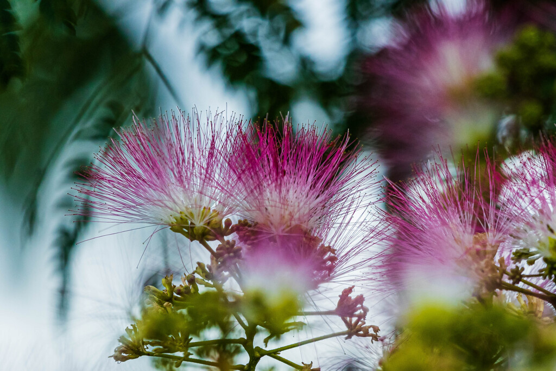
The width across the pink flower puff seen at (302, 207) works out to 0.051 meters.
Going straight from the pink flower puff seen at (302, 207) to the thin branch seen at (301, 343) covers 0.041 meters.
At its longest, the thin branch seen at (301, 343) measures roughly 0.025 meters.
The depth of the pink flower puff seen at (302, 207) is 0.248 meters.
